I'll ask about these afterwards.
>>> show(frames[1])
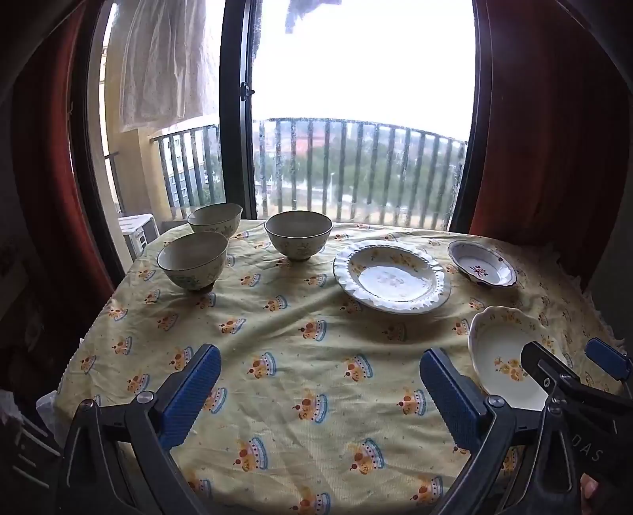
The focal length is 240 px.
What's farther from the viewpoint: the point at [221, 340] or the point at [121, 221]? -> the point at [121, 221]
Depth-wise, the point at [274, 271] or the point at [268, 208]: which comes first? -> the point at [274, 271]
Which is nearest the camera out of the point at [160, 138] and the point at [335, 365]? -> the point at [335, 365]
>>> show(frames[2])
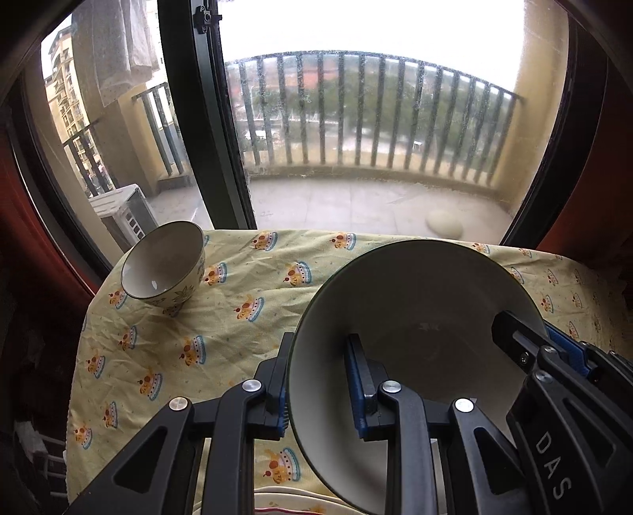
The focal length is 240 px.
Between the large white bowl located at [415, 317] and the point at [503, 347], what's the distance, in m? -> 0.053 metres
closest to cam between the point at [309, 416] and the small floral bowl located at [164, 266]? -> the point at [309, 416]
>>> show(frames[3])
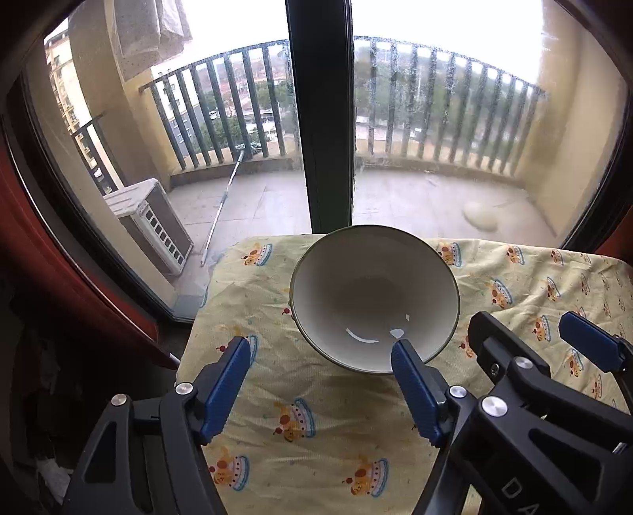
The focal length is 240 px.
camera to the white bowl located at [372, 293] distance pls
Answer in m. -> 0.213 metres
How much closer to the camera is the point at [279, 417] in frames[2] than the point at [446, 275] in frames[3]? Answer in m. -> 0.107 metres
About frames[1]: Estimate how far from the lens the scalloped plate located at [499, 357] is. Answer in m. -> 0.278 metres
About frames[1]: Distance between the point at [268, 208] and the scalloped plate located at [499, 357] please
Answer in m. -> 0.787 metres
